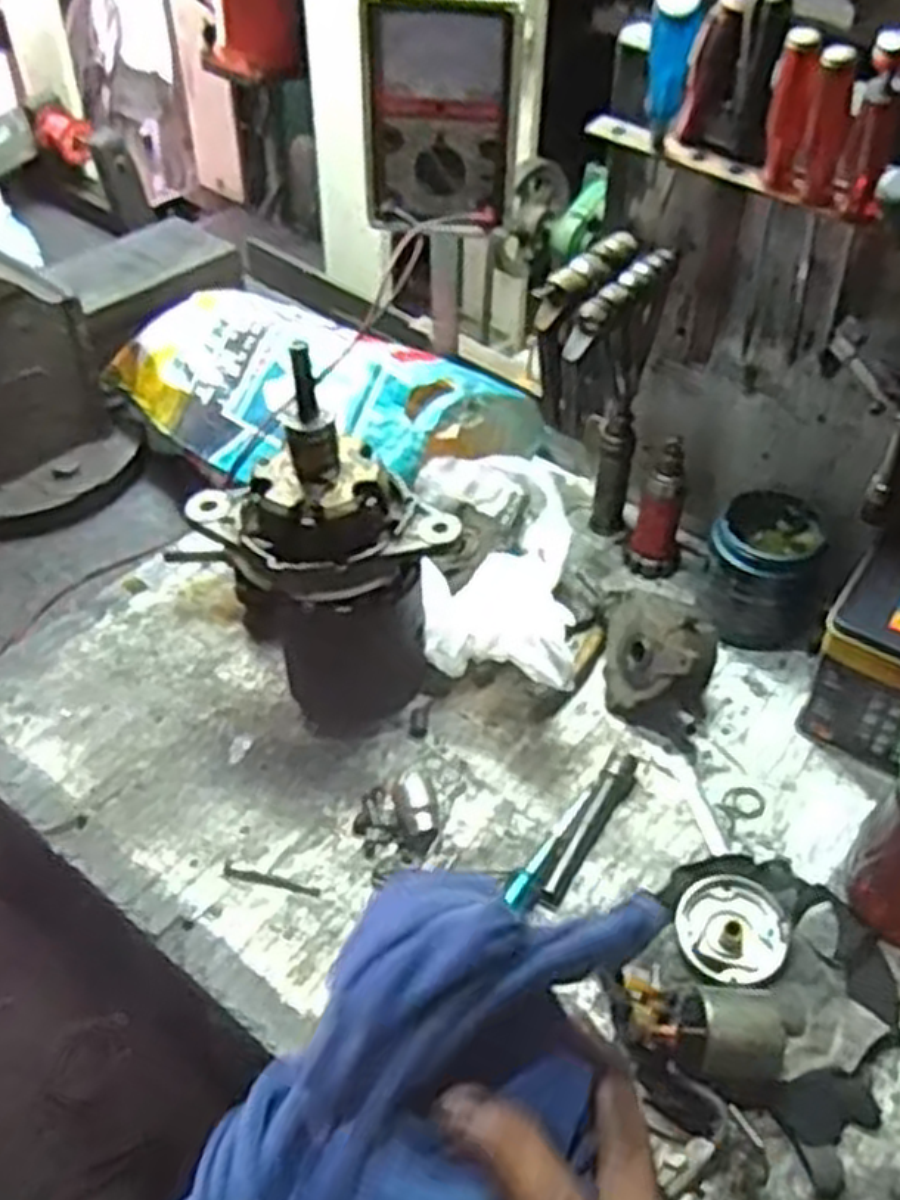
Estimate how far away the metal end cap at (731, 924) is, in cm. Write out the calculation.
Edge pixels: (673, 931), (791, 931)
Physical size ≈ 7.8 cm
Size in pixels = 791 - 673 = 118 px
Focal length ≈ 1080 px
Distance from the camera = focal length × physical size / size in pixels = 1080 × 7.8 / 118 = 71.4 cm
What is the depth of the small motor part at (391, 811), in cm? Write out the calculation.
Edge pixels: (407, 770), (406, 865)
Physical size ≈ 6.8 cm
Size in pixels = √((407 - 406)² + (865 - 770)²) = 95 px
Distance from the camera = focal length × physical size / size in pixels = 1080 × 6.8 / 95 = 77.3 cm
